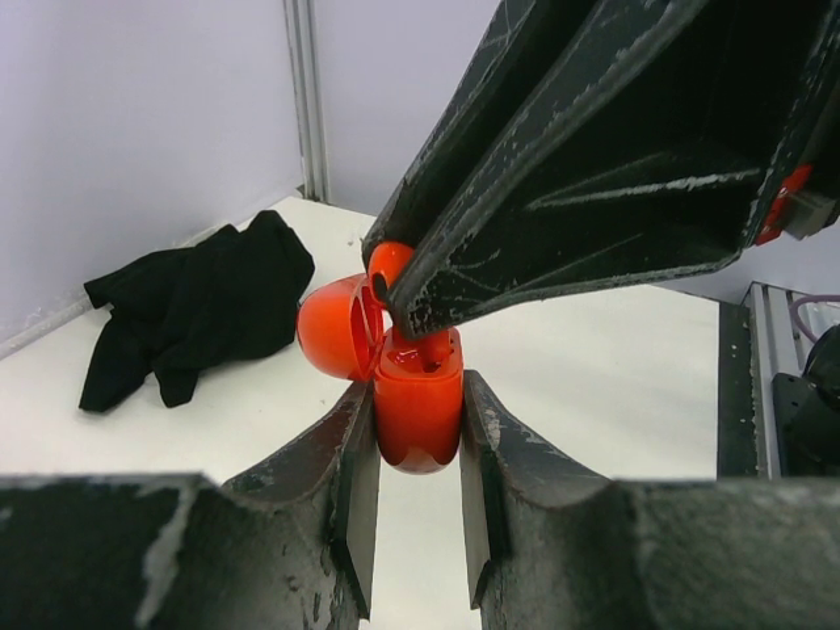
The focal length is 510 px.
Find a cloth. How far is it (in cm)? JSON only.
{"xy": [200, 307], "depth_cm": 51.3}
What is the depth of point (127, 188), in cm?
62.5
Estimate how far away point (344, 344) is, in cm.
10.9
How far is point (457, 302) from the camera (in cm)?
11.0
